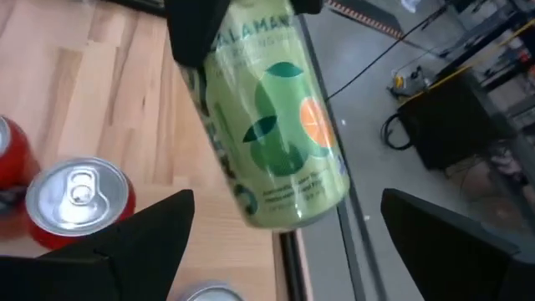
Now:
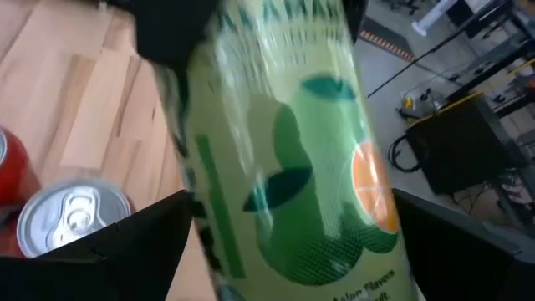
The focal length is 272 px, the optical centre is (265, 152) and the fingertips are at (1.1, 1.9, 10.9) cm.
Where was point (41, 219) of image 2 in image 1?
[47, 193]
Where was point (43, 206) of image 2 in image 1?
[48, 182]
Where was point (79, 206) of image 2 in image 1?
[81, 182]
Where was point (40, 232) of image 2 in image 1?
[48, 205]
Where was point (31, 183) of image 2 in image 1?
[32, 167]
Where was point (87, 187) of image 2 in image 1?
[87, 165]
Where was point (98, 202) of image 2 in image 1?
[97, 179]
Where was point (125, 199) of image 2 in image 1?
[123, 177]
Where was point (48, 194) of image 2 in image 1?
[51, 172]
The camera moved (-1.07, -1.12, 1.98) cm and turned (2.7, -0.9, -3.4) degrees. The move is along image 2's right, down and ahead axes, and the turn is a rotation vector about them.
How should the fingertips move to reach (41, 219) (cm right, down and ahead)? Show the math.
Same point in image 1: (47, 193)
Lens distortion: small
With the camera's turn undone = (47, 193) rotated by (-2.7, 0.9, 3.4) degrees = (50, 193)
Parallax in y = 193 - 219 = -26 px
Pixels from centre = 193 - 152 = 41 px
Depth = (focal length · move down - pixels from centre · move ahead) / parallax = (272 · (-1.12) - 41 · 1.98) / (-26) = (-304.64 - 81.18) / (-26) = -385.82 / (-26) = 14.8 cm
Right of the camera ≈ -12.4 cm
Down from the camera ≈ 3.7 cm
From the fingertips = (right, down, depth) - fingertips = (-12.4, 3.7, 14.8) - (1.1, 1.9, 10.9) = (-13.5, 1.8, 3.9) cm
Between the fingers? no
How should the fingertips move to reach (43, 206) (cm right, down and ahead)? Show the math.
Same point in image 1: (48, 182)
Lens distortion: small
With the camera's turn undone = (48, 182) rotated by (-2.7, 0.9, 3.4) degrees = (52, 182)
Parallax in y = 182 - 206 = -24 px
Pixels from centre = 182 - 152 = 30 px
Depth = (focal length · move down - pixels from centre · move ahead) / parallax = (272 · (-1.12) - 30 · 1.98) / (-24) = (-304.64 - 59.4) / (-24) = -364.04 / (-24) = 15.2 cm
Right of the camera ≈ -12.6 cm
Down from the camera ≈ 3.1 cm
From the fingertips = (right, down, depth) - fingertips = (-12.6, 3.1, 15.2) - (1.1, 1.9, 10.9) = (-13.7, 1.2, 4.3) cm
Between the fingers? no
